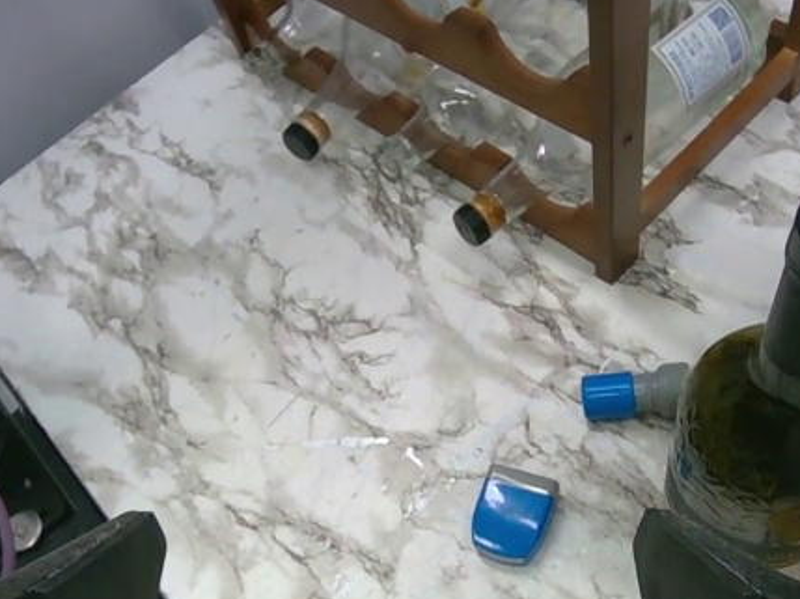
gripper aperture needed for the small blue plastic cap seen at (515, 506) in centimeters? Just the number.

4.3

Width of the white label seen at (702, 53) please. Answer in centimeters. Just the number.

4.4

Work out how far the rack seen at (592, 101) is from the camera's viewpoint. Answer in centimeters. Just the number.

42.6

